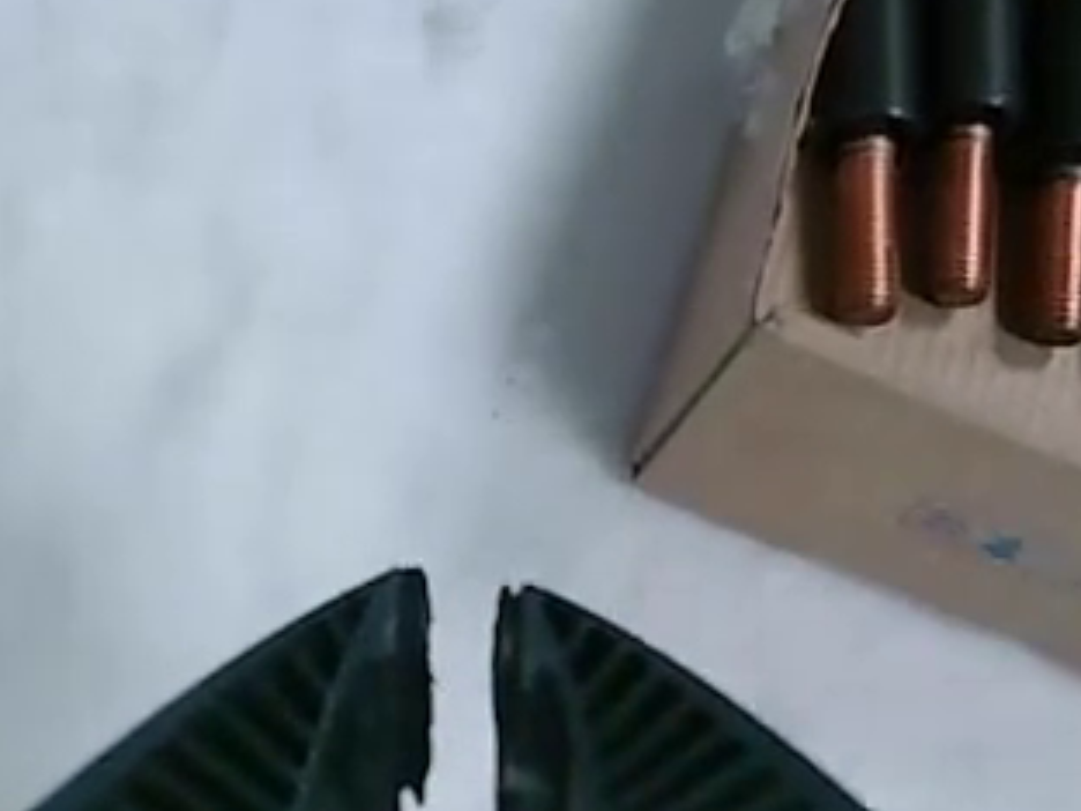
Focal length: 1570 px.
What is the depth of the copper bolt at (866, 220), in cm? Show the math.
True span ≈ 3.2 cm
Endpoints: (866, 136), (866, 327)
Span in pixels = 327 − 136 = 191 px
Distance from the camera = focal length × true span ÷ span in pixels = 1570 × 3.2 ÷ 191 = 26.3 cm
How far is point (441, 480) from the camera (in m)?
0.22
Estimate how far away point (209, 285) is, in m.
0.23
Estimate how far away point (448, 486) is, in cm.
22.2
